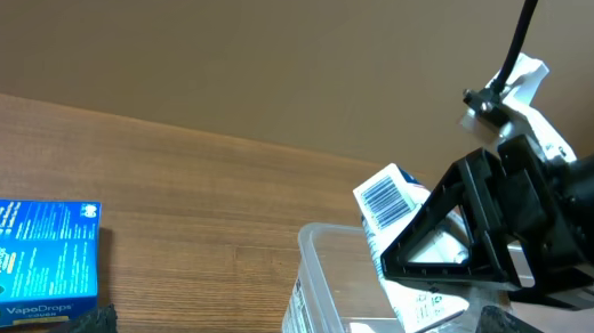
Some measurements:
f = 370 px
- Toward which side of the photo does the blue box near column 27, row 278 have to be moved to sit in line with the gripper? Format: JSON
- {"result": "right"}
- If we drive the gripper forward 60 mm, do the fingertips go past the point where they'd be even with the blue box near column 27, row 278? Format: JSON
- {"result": false}
